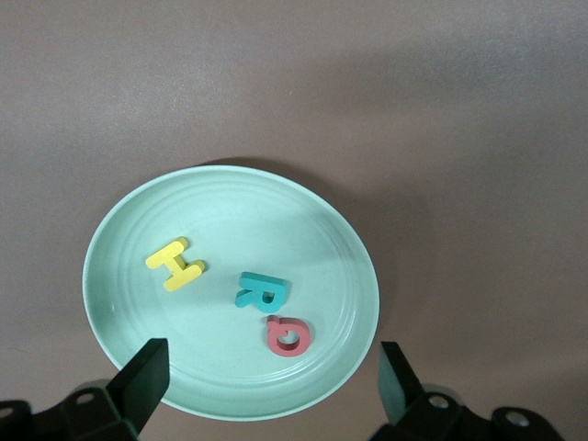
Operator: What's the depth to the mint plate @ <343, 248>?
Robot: 239 mm
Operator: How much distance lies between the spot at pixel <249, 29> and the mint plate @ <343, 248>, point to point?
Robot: 146 mm
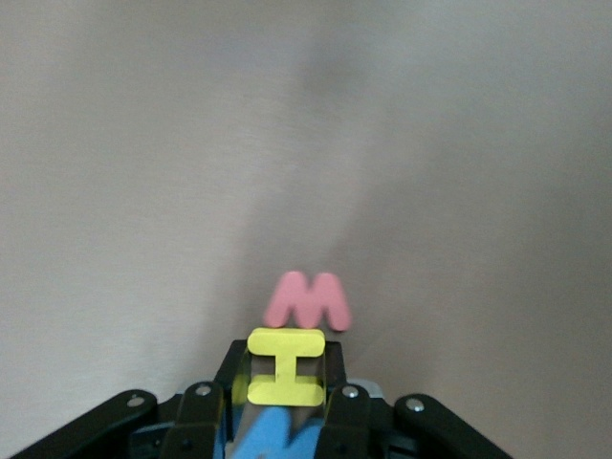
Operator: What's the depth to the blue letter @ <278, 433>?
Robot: 154 mm
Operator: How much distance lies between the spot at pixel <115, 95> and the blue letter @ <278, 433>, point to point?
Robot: 162 mm
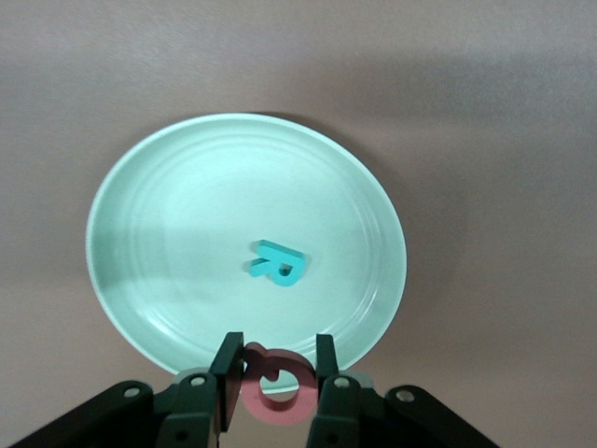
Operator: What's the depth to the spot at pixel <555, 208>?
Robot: 237 mm
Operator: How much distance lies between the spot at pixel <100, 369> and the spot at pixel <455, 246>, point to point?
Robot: 295 mm
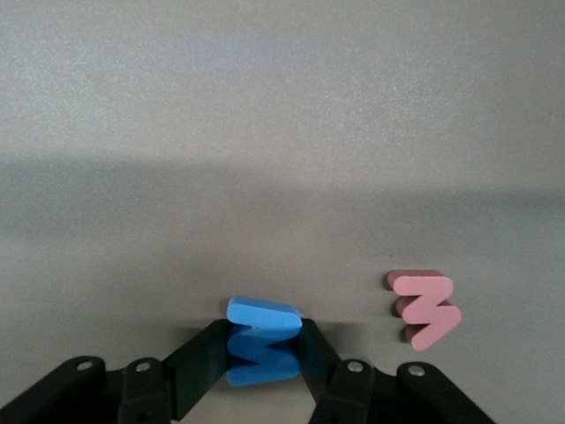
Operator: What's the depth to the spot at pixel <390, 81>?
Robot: 133 mm
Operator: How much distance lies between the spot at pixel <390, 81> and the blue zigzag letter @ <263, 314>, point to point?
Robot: 104 mm
